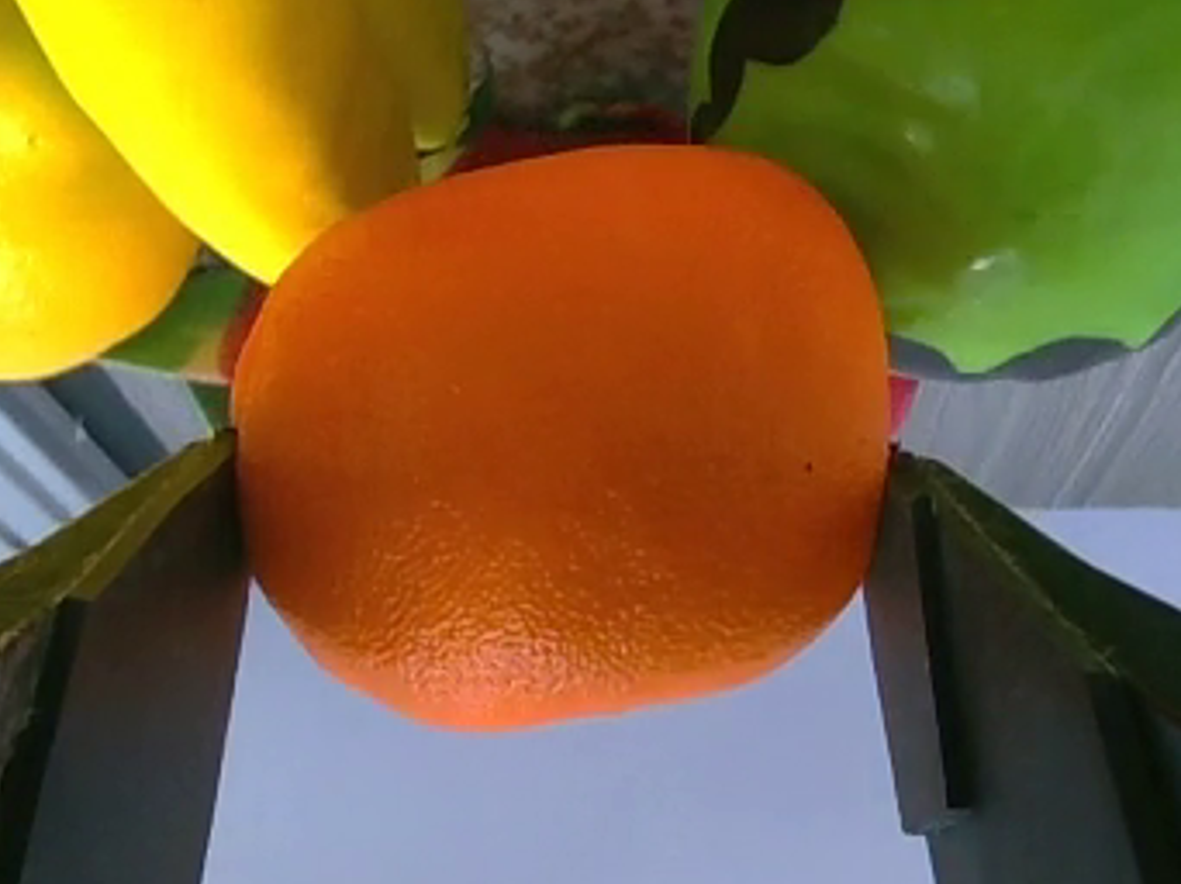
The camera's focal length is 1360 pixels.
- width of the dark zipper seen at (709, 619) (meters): No dark zipper in view.
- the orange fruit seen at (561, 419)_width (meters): 0.066
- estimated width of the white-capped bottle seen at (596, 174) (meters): Not in frame.
